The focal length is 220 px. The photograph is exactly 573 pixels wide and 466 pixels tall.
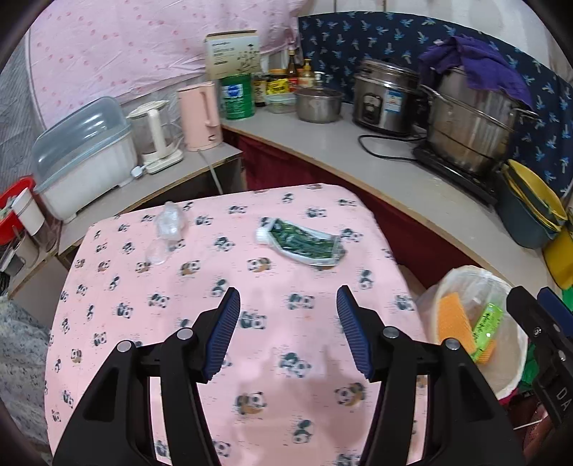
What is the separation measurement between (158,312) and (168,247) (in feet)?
0.441

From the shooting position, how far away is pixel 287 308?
288mm

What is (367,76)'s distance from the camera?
56.8 cm

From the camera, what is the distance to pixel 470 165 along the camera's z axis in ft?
1.341

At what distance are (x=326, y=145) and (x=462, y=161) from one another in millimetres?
389

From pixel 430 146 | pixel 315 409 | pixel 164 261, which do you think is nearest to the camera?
pixel 315 409

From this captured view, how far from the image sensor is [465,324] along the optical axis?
28.8 cm

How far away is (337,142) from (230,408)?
655 millimetres

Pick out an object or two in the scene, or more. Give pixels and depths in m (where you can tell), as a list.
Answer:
- lime-green packet (485, 328)
- panda-print cloth (263, 349): 0.247 m
- orange sponge-like slab (455, 318): 0.299 m

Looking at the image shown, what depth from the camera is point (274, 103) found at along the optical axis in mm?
778

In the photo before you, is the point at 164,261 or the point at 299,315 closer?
the point at 299,315

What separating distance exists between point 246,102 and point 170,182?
0.440 metres

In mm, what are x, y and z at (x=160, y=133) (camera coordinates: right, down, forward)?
(-397, -312, 560)

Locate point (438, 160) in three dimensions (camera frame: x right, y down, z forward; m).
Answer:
(0.403, -0.191, 0.462)

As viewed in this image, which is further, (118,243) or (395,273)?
(118,243)

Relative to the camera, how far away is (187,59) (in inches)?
24.89

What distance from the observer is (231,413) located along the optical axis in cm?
18.6

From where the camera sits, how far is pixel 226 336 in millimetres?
89
